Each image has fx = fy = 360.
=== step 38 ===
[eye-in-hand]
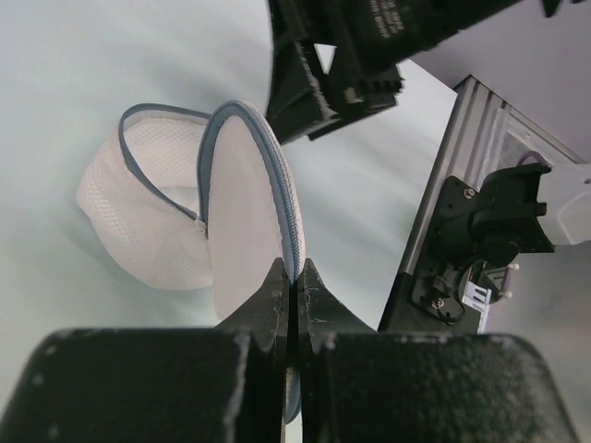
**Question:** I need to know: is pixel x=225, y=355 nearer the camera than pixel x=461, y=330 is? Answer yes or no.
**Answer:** yes

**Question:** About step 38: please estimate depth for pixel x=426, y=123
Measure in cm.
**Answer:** The camera depth at pixel x=426, y=123 is 53 cm.

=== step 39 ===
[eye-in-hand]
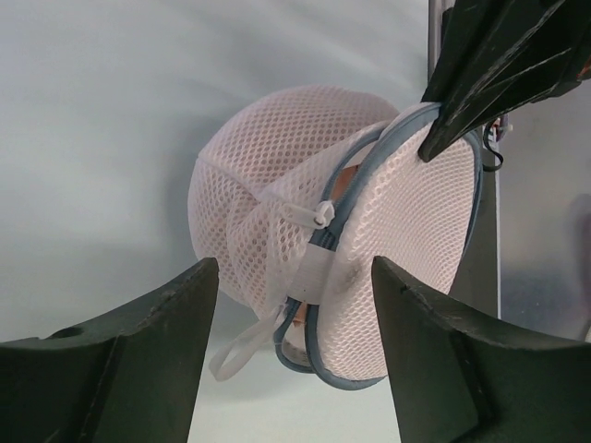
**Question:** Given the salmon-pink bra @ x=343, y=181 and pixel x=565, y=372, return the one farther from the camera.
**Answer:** Between the salmon-pink bra @ x=343, y=181 and pixel x=565, y=372, the one lying at greater depth is the salmon-pink bra @ x=343, y=181.

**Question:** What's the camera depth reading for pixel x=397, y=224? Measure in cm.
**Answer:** Pixel x=397, y=224 appears at a camera distance of 18 cm.

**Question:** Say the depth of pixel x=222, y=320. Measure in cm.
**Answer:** Relative to the camera, pixel x=222, y=320 sits at a depth of 25 cm.

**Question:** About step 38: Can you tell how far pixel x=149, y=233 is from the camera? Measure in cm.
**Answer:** Pixel x=149, y=233 sits 31 cm from the camera.

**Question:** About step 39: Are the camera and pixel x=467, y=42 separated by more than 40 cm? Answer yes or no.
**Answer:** no

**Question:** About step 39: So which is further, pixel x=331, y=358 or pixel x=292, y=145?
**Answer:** As for pixel x=331, y=358 and pixel x=292, y=145, the farther away is pixel x=292, y=145.

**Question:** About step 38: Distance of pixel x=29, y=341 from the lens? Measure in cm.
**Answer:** The estimated depth of pixel x=29, y=341 from the camera is 29 cm.

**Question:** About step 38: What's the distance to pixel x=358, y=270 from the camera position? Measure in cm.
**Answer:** Measured from the camera, pixel x=358, y=270 is 41 cm away.

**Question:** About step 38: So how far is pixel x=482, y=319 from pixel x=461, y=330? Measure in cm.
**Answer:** From pixel x=482, y=319 to pixel x=461, y=330 it is 4 cm.

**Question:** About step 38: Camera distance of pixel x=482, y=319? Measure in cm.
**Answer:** Pixel x=482, y=319 appears at a camera distance of 45 cm.

